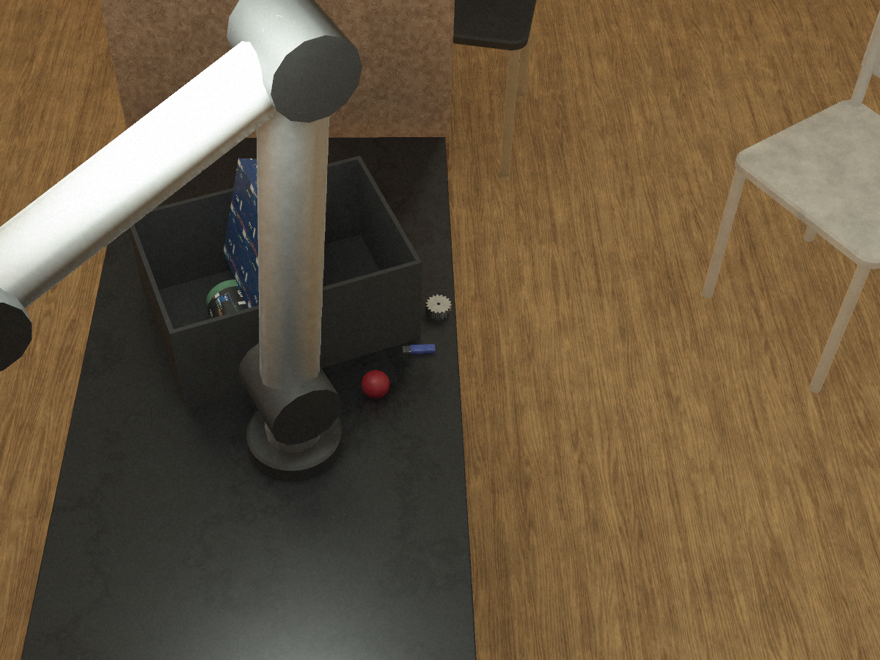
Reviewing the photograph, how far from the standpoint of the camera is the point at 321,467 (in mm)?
1730

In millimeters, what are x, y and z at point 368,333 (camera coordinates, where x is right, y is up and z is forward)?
(-110, -5, 1863)

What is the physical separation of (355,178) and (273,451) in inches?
19.54

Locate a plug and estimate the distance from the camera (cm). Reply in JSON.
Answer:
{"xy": [419, 349], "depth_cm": 189.5}

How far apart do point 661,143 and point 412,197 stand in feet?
5.36

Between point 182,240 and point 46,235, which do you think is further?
point 182,240

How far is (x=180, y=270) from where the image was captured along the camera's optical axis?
196.4 cm

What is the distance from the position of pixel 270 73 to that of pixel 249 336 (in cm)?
60.2

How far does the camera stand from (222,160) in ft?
7.20

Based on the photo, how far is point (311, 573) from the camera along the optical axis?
1.64m

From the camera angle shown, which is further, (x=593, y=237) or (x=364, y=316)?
(x=593, y=237)

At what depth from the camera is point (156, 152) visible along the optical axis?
1.24 metres

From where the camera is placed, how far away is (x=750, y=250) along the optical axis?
3290 mm

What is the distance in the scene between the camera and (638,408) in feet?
9.58

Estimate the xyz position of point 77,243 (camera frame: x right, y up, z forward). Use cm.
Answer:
(-37.0, 8.8, 124.0)

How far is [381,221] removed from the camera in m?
1.92

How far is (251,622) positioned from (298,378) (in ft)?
1.06
